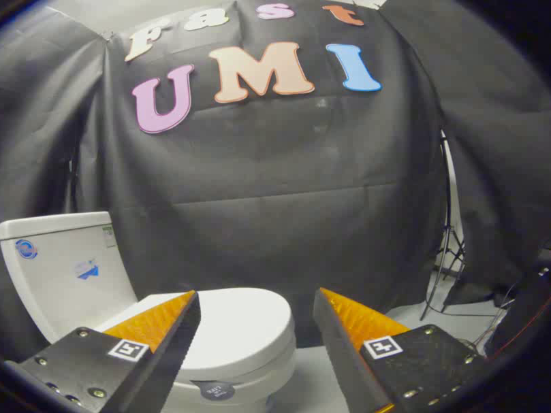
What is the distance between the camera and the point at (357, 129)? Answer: 25 in.
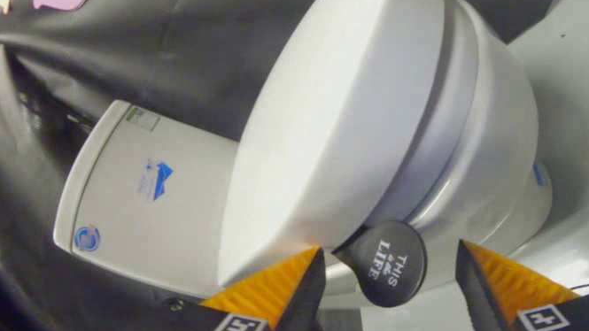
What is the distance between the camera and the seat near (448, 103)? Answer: 4 in.
